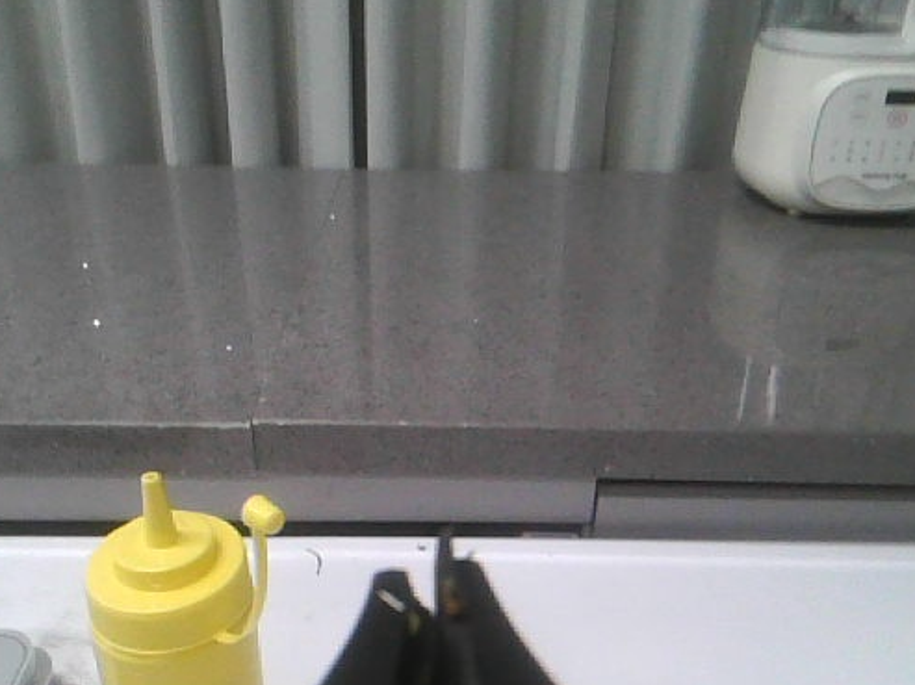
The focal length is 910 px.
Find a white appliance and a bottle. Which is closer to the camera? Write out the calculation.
White appliance: pixel (858, 103), depth: about 87.5 cm
Bottle: pixel (173, 594), depth: about 33.7 cm
Comparison: 33.7 < 87.5
Answer: bottle
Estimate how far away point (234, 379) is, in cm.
63.3
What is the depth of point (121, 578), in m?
0.341
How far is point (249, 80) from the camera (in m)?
1.117
